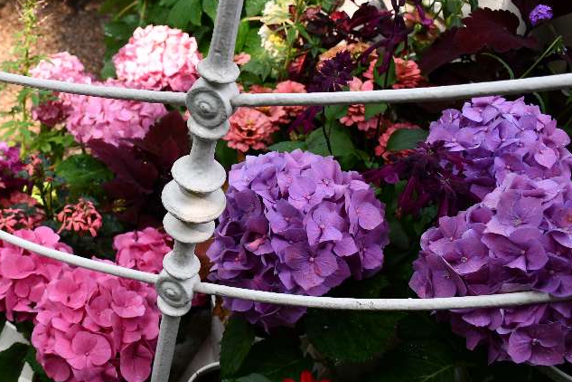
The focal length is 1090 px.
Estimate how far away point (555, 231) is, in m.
0.951
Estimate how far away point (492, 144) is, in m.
1.041
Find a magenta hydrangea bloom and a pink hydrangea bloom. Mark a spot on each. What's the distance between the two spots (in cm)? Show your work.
Magenta hydrangea bloom: at (532, 262), depth ≈ 95.3 cm
Pink hydrangea bloom: at (96, 332), depth ≈ 116.3 cm
Gap in the image plane ≈ 40.4 cm
Depth gap = 116.3 − 95.3 = 21.0 cm
Straight-line distance = √(gap in the image plane² + depth gap²) = √(40.4² + 21.0²) = 45.5 cm
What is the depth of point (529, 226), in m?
0.952
